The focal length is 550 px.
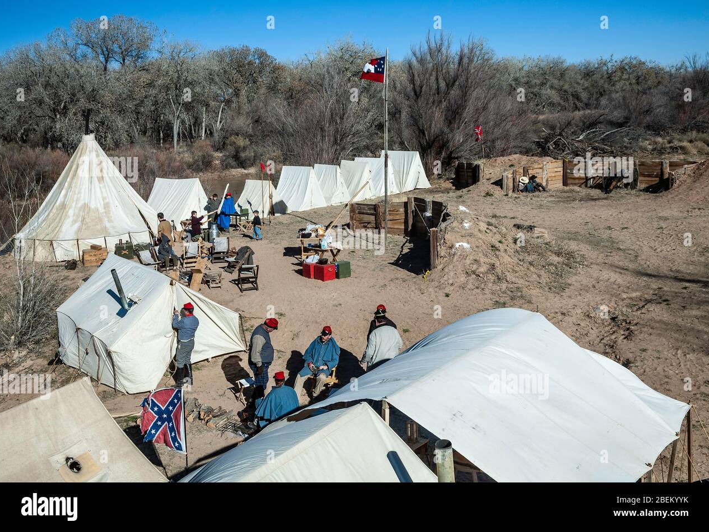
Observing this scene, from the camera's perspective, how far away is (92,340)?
32.9 ft

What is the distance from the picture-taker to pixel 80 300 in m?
11.4

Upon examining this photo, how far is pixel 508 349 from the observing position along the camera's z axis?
256 inches

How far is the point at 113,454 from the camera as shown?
5.68 m

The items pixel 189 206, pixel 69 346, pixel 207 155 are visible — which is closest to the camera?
pixel 69 346

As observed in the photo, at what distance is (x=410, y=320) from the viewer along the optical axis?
1227cm

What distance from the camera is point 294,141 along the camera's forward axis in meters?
40.2

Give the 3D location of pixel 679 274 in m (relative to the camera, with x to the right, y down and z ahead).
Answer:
(8.38, 0.21, 14.10)

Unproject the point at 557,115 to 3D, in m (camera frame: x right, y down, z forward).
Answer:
(17.43, -12.91, 46.96)

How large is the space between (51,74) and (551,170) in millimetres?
34961

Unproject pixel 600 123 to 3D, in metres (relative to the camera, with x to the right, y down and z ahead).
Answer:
(16.15, -9.33, 35.93)

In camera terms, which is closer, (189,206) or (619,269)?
(619,269)

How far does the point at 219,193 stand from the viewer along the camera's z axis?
37005 millimetres

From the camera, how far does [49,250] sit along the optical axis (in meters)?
17.8

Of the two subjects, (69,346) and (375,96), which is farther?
(375,96)

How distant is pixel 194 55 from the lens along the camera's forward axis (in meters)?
55.6

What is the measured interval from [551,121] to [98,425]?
43.9 m

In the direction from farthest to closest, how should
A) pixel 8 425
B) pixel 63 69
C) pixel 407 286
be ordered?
pixel 63 69 > pixel 407 286 > pixel 8 425

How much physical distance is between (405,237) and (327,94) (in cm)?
2337

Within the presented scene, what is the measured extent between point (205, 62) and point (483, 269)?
53580 mm

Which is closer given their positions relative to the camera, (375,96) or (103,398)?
(103,398)

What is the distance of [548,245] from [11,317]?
46.4ft

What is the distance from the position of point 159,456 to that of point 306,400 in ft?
7.96
